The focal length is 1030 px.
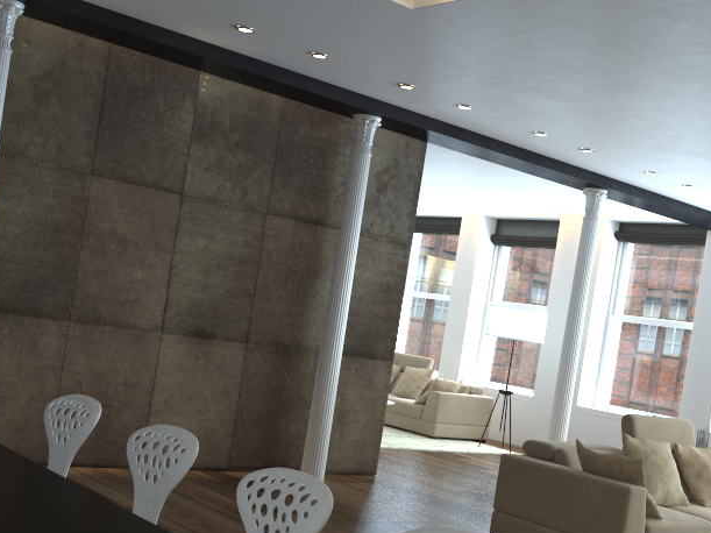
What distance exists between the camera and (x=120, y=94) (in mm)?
7097

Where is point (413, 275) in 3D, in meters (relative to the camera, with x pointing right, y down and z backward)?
(0.88, 0.14, -15.79)

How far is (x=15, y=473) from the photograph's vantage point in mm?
2845

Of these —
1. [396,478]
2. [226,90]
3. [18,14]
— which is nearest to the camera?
[18,14]

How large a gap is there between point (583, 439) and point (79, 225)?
25.1 feet

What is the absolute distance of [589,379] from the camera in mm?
12821

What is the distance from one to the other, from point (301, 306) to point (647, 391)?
19.1 ft

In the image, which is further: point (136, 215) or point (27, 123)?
point (136, 215)

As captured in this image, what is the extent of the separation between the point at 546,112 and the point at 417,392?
6379 mm

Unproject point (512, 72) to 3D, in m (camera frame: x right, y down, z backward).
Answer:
(0.99, -1.22, -6.64)

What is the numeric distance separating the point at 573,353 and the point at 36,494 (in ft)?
25.9

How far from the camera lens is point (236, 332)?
25.6ft

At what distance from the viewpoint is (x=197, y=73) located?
7.47m

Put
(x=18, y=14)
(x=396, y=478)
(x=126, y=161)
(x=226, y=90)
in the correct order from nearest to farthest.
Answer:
1. (x=18, y=14)
2. (x=126, y=161)
3. (x=226, y=90)
4. (x=396, y=478)

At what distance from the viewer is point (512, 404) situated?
13453 millimetres

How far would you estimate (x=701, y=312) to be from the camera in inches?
458

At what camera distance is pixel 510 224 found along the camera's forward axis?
47.1ft

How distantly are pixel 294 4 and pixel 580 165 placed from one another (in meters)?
4.41

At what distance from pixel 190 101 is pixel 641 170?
4173 millimetres

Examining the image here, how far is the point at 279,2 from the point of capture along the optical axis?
19.3 feet

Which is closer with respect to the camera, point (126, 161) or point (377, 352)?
point (126, 161)

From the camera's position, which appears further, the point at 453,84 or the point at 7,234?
the point at 453,84

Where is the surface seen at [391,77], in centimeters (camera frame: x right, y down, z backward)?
(25, -130, -723)
